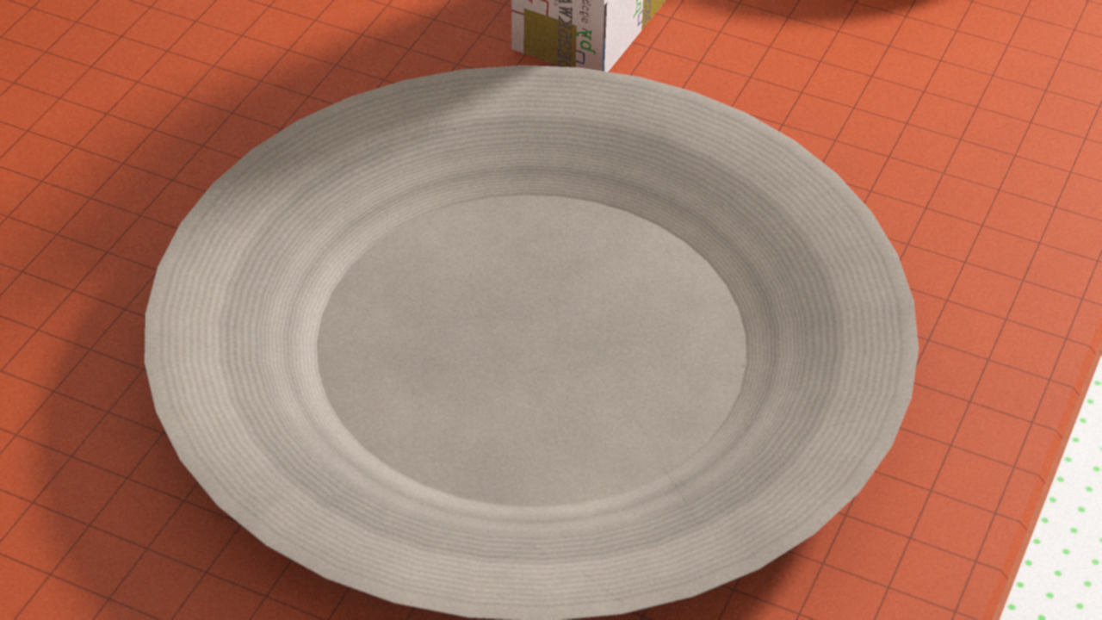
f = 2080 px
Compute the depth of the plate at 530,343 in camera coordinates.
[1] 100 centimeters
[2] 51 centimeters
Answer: 2
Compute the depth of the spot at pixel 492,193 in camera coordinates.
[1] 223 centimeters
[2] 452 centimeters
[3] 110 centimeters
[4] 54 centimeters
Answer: 4
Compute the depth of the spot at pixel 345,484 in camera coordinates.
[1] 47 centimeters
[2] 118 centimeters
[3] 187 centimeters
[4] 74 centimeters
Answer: 1
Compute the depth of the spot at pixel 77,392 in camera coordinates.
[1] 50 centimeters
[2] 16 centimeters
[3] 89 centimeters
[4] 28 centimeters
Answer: 1
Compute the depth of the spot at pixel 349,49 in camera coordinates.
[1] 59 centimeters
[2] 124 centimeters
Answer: 1
